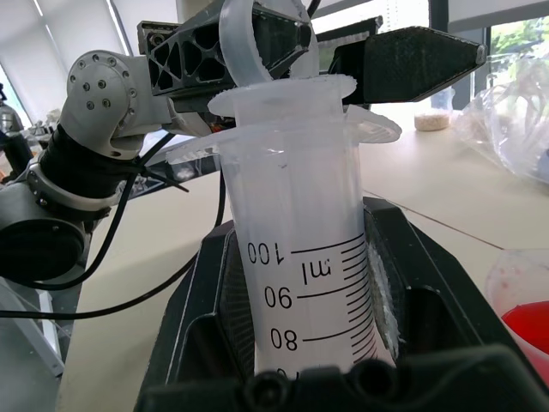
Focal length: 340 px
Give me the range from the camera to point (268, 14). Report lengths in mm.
Around 95 mm.
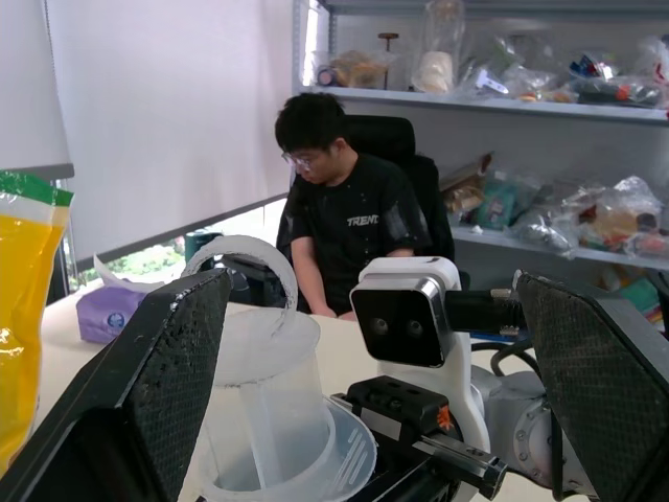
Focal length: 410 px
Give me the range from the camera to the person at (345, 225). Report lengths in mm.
Around 1171 mm.
